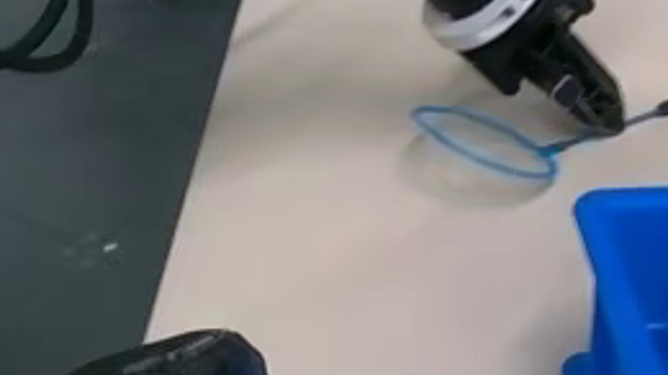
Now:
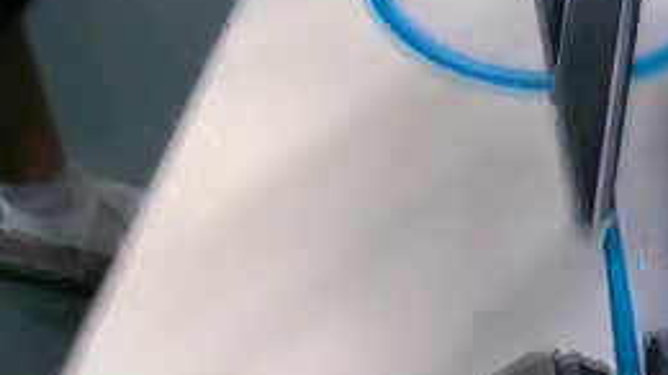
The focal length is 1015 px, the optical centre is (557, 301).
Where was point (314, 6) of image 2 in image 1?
hidden
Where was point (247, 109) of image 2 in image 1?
out of view
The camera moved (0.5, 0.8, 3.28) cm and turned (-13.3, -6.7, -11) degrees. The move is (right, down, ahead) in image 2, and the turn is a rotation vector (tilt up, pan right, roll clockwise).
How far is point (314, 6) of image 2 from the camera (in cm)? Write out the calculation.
Match in image 1: hidden, so can't triangulate
Depth ≈ 33.8 cm
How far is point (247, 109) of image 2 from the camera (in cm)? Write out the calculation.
Match in image 1: out of view, so can't triangulate
Depth ≈ 30.8 cm
